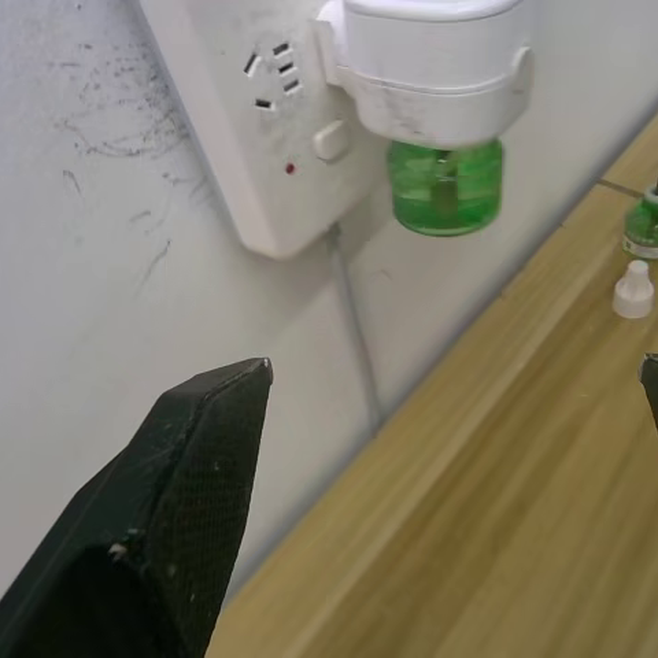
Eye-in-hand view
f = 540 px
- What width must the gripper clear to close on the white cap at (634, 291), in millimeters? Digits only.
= 27
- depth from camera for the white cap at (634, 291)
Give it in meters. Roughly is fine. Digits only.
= 0.38
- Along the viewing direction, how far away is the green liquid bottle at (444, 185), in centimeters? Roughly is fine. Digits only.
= 19
